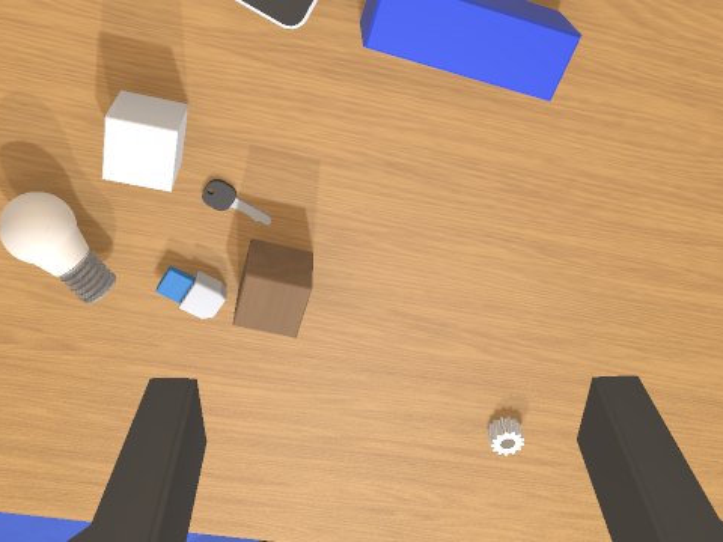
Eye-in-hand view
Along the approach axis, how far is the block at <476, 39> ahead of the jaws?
Roughly 23.8 cm
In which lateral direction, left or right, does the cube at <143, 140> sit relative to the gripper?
Left
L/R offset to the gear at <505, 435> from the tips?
Right by 10.9 cm
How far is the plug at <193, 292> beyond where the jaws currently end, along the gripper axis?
Roughly 26.6 cm
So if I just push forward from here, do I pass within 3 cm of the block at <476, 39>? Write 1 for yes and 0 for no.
0
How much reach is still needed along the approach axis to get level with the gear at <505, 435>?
Roughly 27.1 cm
